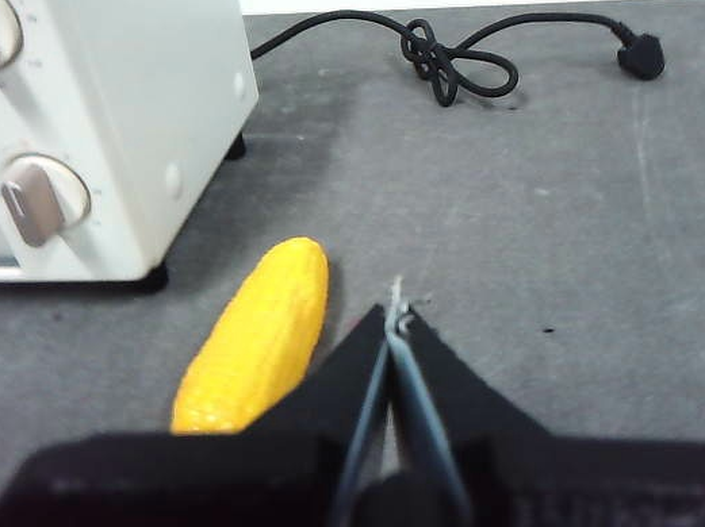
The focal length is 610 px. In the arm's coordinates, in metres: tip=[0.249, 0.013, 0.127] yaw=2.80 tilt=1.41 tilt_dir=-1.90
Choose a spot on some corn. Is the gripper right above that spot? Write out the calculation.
Corn: pixel (257, 339)
Where the gripper would land: below the picture
Gap right in the picture: about -0.057 m
Gap up in the picture: about 0.079 m
Picture right, in the arm's axes = (cos(yaw), sin(yaw)) = (cos(2.80), sin(2.80)) = (-0.942, 0.335)
Picture up, in the arm's axes = (-sin(yaw), cos(yaw)) = (-0.335, -0.942)
Move = gap right * picture right + gap up * picture up = -0.057 * (-0.942, 0.335) + 0.079 * (-0.335, -0.942) = (0.027, -0.094) m
Goal = tip + move = (0.249, 0.013) + (0.027, -0.094) = (0.276, -0.081) m
Length of the move = sqrt(0.027^2 + (-0.094)^2) = 0.098 m
Lined up (within 0.02 m)? 0.098 >= 0.02, so no
